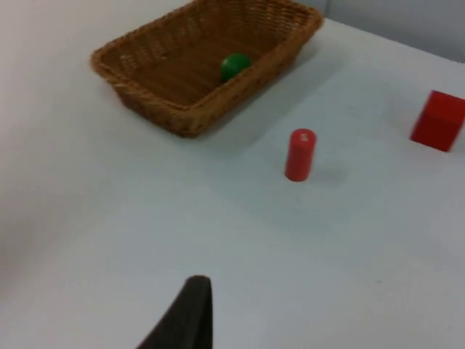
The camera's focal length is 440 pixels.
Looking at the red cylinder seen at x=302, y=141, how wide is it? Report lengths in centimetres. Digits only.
2.7
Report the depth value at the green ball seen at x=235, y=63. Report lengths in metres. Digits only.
0.589
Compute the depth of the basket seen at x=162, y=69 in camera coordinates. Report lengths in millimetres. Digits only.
645
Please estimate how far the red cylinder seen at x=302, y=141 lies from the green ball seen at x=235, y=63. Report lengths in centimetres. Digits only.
17.4
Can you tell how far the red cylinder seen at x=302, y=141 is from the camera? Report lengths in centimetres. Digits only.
47.9
